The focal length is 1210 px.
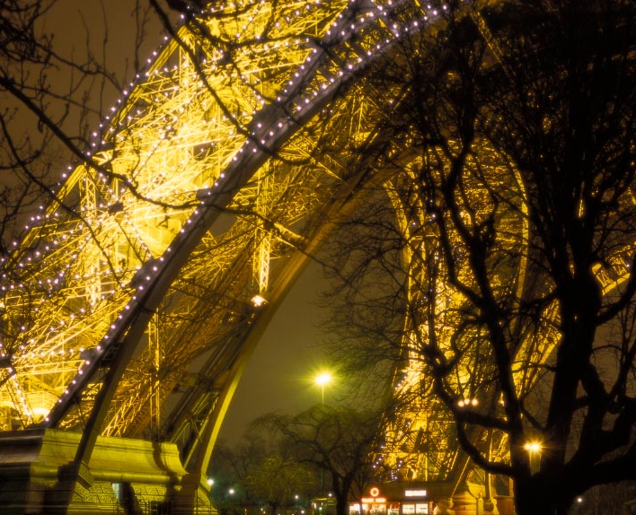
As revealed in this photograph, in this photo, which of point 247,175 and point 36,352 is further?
point 36,352

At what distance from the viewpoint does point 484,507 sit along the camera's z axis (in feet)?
172

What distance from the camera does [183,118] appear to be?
3602cm

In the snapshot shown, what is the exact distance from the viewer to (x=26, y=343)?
3626 cm

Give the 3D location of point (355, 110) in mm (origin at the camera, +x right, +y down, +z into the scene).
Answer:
(1059, -4193, 34680)

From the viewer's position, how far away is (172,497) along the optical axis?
41.4 metres

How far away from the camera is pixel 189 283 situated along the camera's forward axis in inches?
1367

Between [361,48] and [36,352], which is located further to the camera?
[36,352]

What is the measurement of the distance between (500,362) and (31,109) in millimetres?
14248

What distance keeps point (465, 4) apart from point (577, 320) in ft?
28.5

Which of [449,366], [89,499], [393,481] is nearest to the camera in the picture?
[449,366]

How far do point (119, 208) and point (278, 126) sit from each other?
71.2 ft

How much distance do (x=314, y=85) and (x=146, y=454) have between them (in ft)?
48.5

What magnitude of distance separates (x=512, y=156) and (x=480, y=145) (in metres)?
8.50

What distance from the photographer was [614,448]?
20187 millimetres

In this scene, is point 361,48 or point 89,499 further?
point 89,499

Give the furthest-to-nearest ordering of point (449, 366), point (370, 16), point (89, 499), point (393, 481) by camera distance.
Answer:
point (393, 481), point (89, 499), point (370, 16), point (449, 366)

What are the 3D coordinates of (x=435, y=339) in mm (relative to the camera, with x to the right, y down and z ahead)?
(1987, 1396, 20523)

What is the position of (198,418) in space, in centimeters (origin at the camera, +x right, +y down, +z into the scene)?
(-423, 573, 4262)

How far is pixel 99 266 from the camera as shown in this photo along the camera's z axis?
119 feet

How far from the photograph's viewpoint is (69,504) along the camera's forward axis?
3594cm

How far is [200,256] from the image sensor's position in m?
37.7

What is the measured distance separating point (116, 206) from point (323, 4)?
1913 centimetres
